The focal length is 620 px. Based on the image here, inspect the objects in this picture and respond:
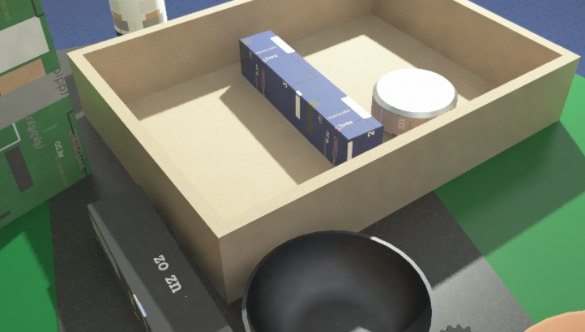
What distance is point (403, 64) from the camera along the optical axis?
72.3 centimetres

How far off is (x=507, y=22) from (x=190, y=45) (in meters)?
0.34

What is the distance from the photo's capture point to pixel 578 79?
70.1 cm

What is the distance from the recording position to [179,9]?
2243 mm

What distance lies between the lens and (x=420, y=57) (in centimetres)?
73.5

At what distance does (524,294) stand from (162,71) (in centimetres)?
42.7

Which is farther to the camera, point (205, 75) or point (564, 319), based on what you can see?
point (205, 75)

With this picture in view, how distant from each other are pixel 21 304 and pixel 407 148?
327 millimetres

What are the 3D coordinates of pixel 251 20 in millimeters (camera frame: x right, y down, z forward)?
(-47, -165, 710)

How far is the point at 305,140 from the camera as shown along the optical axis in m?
0.62

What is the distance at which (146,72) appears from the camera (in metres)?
0.67

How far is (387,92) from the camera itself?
620 mm

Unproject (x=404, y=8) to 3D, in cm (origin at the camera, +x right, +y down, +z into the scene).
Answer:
(13.8, -19.3, 76.0)

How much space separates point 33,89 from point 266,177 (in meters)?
0.21

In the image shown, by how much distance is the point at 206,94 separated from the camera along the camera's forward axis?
683 mm

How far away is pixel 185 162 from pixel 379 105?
0.20m

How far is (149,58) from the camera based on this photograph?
658 millimetres

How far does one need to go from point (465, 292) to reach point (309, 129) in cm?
21.9

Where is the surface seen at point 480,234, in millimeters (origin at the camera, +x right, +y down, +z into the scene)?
(160, 58, 528)
